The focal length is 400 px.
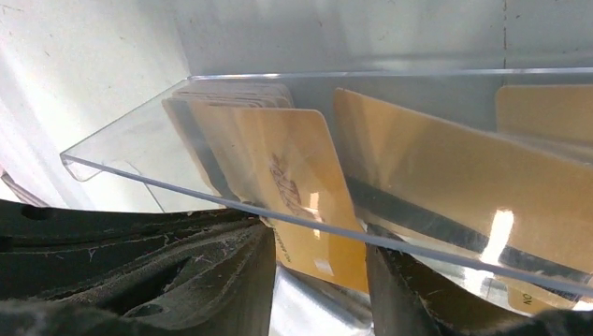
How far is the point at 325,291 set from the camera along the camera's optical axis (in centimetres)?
21.7

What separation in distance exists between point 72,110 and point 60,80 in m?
0.028

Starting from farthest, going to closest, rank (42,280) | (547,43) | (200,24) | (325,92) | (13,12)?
(13,12)
(200,24)
(325,92)
(42,280)
(547,43)

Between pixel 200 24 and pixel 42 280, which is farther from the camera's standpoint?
pixel 200 24

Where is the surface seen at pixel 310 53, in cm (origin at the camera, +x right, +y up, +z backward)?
(0.5, 3.7, -13.2)

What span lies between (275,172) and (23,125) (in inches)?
14.32

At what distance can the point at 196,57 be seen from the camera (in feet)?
0.557

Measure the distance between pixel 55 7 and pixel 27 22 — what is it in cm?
4.8

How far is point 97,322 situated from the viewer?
38 millimetres

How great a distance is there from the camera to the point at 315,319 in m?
0.230

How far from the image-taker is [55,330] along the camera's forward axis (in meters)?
0.034

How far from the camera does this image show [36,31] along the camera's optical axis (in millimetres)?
249

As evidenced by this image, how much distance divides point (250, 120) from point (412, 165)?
0.198 feet

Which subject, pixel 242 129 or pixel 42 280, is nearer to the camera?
pixel 42 280

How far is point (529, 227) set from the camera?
0.342ft

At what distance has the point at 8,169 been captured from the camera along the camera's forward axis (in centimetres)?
60.3

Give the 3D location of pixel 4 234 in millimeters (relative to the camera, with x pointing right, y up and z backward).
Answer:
(-83, -19, -118)

